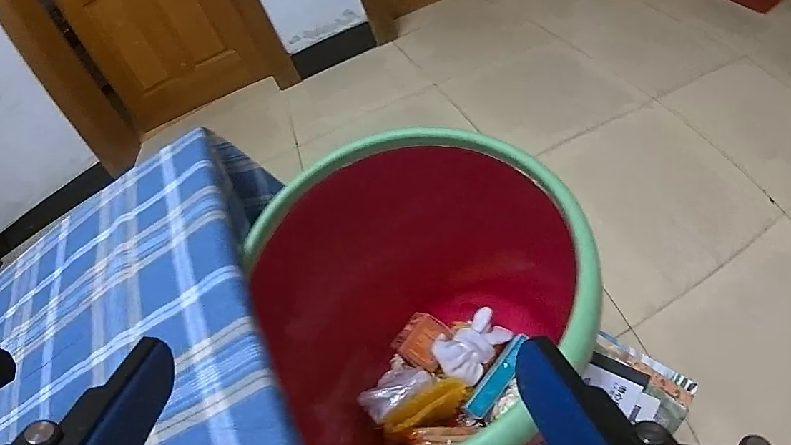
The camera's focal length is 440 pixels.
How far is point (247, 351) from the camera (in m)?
0.220
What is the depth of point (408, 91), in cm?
142.2
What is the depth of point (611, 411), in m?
0.071
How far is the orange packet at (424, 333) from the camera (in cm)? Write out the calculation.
Real size ≈ 5.4 cm
Opposite edges: (413, 366), (431, 316)
Apparent size = √((431 - 413)² + (366 - 316)²) = 53 px
Depth = focal length · real size / apparent size = 440 · 5.4 / 53 = 44.8 cm
